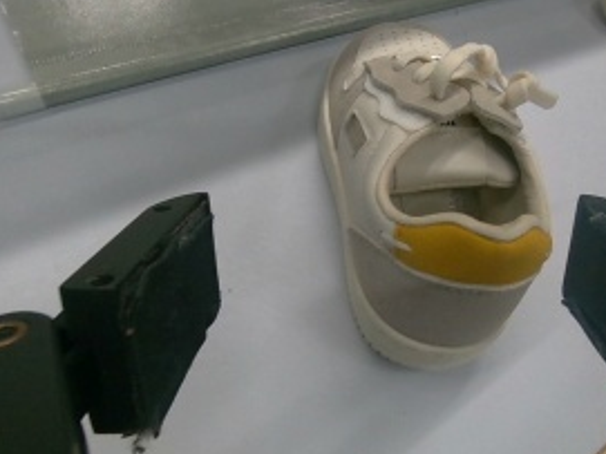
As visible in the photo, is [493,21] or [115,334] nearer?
[115,334]

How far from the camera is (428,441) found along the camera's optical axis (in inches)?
6.44

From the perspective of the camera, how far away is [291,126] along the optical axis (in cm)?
23.1

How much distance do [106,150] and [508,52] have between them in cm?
23.0

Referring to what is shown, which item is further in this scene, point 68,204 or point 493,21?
point 493,21

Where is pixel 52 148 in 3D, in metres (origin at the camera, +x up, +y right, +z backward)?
(0.032, -0.101, -0.210)

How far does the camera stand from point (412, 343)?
15.7 centimetres

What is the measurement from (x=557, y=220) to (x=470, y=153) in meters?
0.086

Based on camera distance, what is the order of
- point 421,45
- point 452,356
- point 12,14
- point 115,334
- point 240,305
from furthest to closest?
point 12,14 > point 421,45 > point 240,305 > point 452,356 > point 115,334

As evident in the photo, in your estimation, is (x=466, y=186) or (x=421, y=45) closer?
(x=466, y=186)

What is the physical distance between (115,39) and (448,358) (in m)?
0.212

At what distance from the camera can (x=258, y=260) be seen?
0.193 meters

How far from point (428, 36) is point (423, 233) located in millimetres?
124

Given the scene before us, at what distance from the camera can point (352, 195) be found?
166 millimetres

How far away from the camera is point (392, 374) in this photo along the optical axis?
17.5 cm

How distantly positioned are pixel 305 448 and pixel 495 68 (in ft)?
0.475

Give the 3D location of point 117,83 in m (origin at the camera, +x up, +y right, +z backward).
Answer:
(0.065, -0.083, -0.229)

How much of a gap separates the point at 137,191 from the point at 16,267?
0.050 m

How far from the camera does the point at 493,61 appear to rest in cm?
16.2

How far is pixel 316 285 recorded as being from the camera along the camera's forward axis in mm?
190

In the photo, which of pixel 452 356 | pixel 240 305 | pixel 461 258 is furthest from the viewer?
pixel 240 305

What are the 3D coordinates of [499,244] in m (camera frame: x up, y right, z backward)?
(-0.005, 0.053, -0.125)

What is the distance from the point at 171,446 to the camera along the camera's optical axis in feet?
0.516
